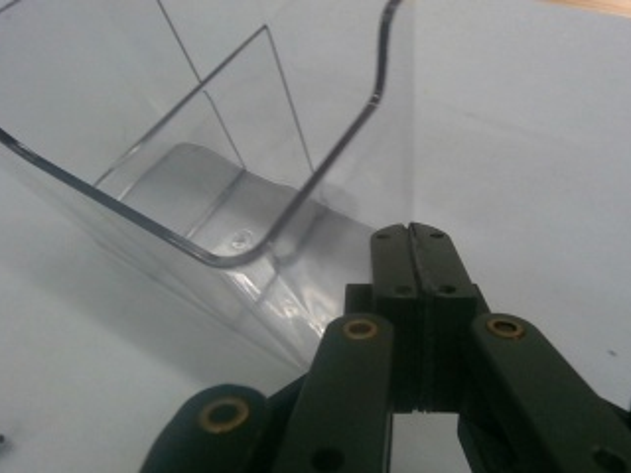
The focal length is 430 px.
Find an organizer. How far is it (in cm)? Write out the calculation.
Pixel: (202, 123)
Edge pixels: (26, 182), (411, 182)
Size in pixels = 411 − 26 = 385 px
Physical size ≈ 18.1 cm
Distance = focal length × physical size / size in pixels = 430 × 18.1 / 385 = 20.2 cm
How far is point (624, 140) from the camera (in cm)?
18.3
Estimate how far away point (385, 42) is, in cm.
23.1
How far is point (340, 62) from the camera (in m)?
0.23
